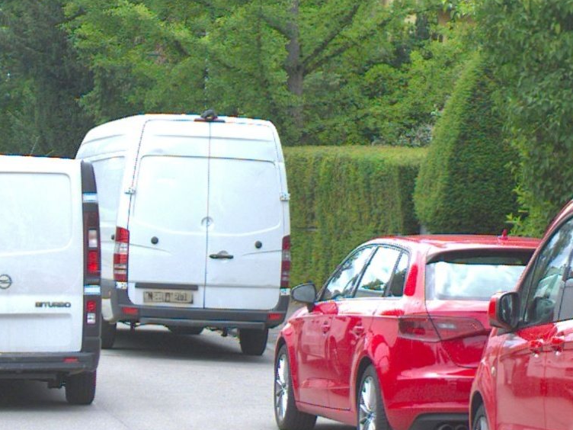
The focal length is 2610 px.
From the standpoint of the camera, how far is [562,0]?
25.0 metres

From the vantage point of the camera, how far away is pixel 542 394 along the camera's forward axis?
11861 mm

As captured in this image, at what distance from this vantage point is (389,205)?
34.7m

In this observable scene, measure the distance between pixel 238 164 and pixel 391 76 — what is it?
894 inches

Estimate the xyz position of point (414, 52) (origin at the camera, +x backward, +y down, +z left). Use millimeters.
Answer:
(-48533, -2988, -2359)

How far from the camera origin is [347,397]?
16.8 m

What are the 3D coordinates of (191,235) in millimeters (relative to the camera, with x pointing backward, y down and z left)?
(-27881, 219, 1011)

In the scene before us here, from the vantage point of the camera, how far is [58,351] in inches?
756

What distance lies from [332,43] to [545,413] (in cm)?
3529

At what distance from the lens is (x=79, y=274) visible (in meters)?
19.2

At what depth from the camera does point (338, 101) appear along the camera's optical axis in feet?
160

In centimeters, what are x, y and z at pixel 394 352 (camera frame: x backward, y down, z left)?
(-1560, 82, -64)

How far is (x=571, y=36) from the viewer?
25239 millimetres

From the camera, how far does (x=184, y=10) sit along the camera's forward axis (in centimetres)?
4569
